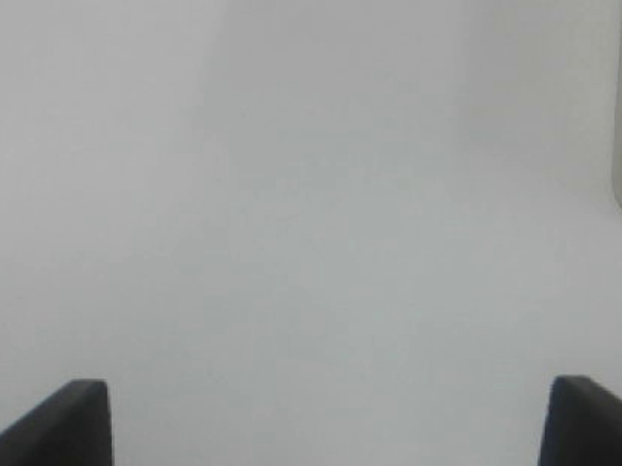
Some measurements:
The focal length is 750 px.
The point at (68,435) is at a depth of 10cm.
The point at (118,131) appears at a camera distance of 43cm.
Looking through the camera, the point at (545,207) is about 40cm away.
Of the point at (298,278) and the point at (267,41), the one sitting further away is the point at (267,41).
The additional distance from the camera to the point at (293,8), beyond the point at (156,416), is 14cm.
